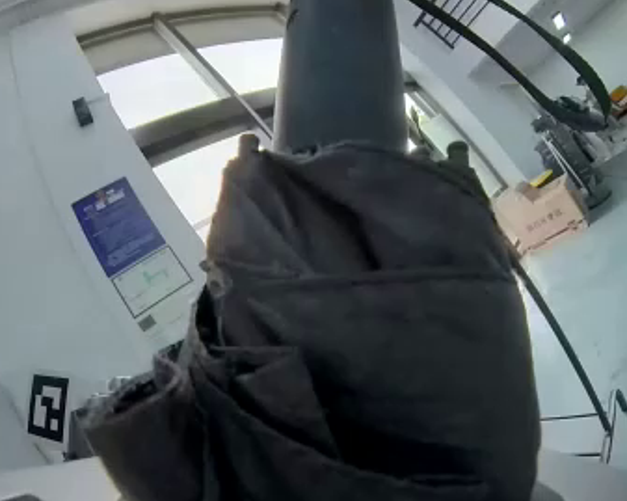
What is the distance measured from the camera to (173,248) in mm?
1290

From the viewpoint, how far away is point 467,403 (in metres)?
0.06

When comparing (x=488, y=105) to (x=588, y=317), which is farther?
(x=488, y=105)

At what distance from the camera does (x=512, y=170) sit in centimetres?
310.4

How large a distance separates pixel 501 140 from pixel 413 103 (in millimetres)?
1249

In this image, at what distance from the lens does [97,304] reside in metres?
1.06

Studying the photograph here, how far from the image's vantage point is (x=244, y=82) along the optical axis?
2421 mm

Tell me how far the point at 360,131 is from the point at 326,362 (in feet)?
0.27

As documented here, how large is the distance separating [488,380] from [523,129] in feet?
16.01

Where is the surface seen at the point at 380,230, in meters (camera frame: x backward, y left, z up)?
(-0.079, -0.019, 0.006)

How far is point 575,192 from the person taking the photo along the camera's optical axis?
214.4 centimetres

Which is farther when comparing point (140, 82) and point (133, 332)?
point (140, 82)

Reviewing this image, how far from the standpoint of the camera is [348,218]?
83 mm

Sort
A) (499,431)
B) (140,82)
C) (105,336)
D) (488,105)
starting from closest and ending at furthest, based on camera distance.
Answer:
(499,431)
(105,336)
(140,82)
(488,105)

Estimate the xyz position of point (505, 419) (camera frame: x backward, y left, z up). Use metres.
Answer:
(-0.060, -0.054, -0.047)

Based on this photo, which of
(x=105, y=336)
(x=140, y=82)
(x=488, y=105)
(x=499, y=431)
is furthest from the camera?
(x=488, y=105)

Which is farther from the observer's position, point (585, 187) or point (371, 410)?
point (585, 187)

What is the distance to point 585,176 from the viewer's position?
2.39 m

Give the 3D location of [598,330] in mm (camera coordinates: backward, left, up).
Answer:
(-1007, -1498, -379)

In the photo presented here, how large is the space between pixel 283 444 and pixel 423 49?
16.200 ft

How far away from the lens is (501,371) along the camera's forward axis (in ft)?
0.21

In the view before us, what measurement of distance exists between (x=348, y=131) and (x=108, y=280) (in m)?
1.39

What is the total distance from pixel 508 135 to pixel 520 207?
1.48 metres
